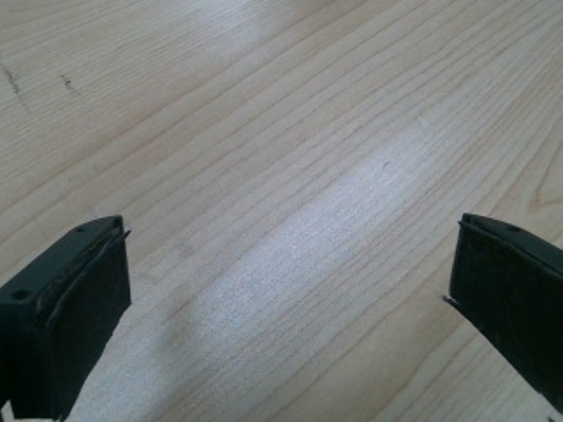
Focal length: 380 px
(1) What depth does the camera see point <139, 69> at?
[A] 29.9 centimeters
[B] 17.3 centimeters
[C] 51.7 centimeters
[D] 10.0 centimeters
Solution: B
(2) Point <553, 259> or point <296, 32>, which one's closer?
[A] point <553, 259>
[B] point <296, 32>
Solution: A
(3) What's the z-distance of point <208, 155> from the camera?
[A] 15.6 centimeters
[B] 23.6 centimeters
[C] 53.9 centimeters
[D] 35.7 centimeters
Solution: A
